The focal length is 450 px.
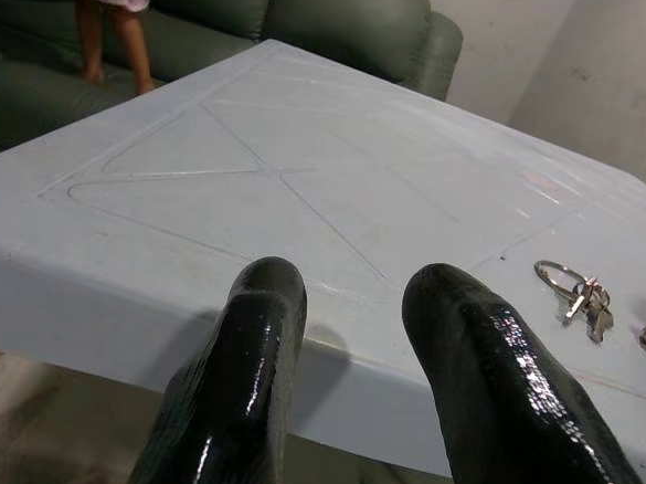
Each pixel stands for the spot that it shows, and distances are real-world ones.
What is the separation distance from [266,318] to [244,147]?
21.5 cm

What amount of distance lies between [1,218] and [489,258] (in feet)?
0.75

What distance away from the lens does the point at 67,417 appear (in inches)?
34.36

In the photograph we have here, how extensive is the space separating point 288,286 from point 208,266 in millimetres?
73

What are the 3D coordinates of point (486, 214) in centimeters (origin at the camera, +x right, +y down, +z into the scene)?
(12.0, -2.0, 32.7)

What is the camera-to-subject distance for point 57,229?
0.466 ft

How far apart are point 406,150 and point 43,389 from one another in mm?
889

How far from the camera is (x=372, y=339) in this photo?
6.04 inches

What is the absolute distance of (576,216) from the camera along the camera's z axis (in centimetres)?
42.4

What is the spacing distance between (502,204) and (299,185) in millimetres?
199

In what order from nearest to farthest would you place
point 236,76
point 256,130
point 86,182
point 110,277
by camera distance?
point 110,277
point 86,182
point 256,130
point 236,76

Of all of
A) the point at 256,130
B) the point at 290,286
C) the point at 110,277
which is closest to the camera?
the point at 290,286

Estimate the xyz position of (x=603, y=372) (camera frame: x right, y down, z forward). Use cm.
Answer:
(12.3, 5.7, 19.3)

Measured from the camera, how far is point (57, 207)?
0.15 metres

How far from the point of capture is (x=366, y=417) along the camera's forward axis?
0.14 m

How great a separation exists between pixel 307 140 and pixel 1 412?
88.6cm

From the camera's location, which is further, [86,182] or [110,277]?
[86,182]

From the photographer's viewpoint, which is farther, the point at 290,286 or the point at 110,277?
the point at 110,277

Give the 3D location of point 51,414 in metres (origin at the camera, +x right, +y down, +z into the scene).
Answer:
(-0.531, 0.338, 0.867)

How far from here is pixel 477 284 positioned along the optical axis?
0.09 metres

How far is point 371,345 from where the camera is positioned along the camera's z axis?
0.15m

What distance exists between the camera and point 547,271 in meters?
0.27

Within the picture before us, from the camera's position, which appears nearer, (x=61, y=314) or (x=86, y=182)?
(x=61, y=314)
